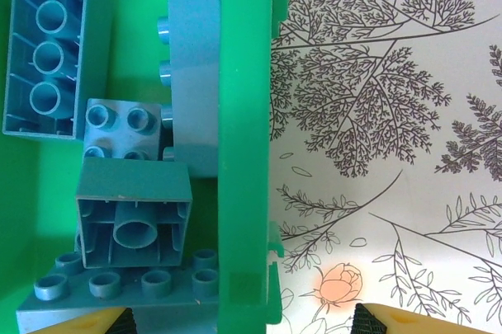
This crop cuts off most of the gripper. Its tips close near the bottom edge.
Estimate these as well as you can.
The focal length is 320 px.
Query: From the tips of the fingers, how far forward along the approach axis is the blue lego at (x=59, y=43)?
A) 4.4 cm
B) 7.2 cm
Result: B
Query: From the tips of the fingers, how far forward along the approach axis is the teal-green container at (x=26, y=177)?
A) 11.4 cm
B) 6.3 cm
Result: B
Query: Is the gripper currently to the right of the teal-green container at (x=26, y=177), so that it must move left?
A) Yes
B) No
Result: A
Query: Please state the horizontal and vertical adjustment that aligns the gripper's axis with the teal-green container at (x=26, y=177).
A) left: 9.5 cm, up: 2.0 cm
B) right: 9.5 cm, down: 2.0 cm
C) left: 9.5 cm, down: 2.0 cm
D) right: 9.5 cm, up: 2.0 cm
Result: A
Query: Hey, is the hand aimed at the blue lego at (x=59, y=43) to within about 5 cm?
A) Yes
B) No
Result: B
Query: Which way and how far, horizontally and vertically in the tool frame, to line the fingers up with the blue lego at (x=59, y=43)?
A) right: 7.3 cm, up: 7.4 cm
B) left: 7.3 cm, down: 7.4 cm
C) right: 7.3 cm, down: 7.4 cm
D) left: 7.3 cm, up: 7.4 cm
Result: D
